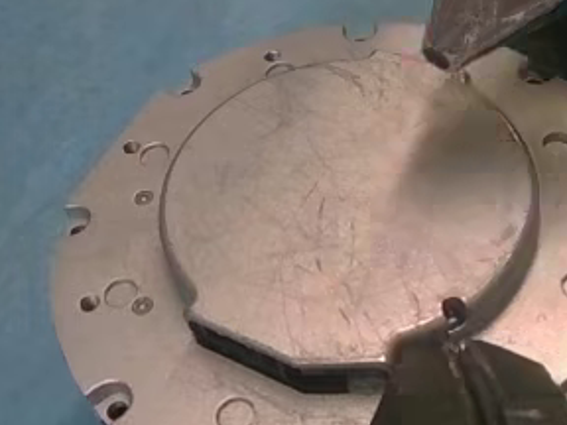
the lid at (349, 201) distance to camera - 4.7 in
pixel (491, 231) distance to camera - 4.4 in
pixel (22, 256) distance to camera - 7.5 in
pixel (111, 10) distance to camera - 10.1 in
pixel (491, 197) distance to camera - 4.6 in
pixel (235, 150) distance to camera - 5.2 in
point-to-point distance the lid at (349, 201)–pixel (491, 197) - 0.8 in
